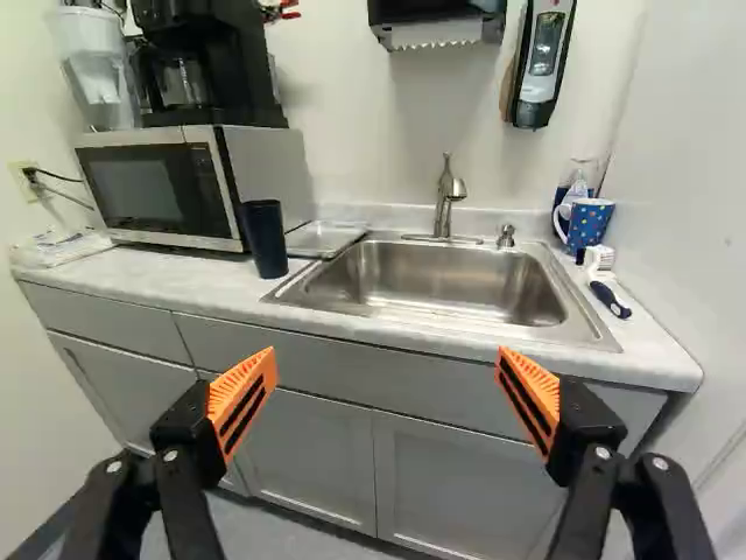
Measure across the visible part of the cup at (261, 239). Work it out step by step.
True size ≈ 8.1 cm
Endpoints: (247, 242), (284, 235)
Size in the image = √((284 − 247)² + (242 − 235)²) = 38 px
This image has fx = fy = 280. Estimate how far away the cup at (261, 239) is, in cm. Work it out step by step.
Distance from the camera = focal length × true size / size in the image = 280 × 8.1 / 38 = 59.7 cm
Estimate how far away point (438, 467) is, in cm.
59.6
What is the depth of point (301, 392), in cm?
60.9
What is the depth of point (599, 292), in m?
0.54
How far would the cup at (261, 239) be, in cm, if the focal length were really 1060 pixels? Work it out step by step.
Distance from the camera = focal length × true size / size in the image = 1060 × 8.1 / 38 = 225.9 cm
